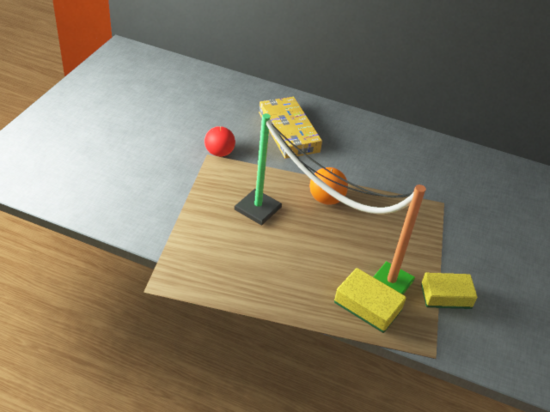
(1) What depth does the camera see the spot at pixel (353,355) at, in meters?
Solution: About 1.96 meters.
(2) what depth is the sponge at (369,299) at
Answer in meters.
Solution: About 1.23 meters.
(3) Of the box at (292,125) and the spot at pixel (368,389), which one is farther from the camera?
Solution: The spot at pixel (368,389).
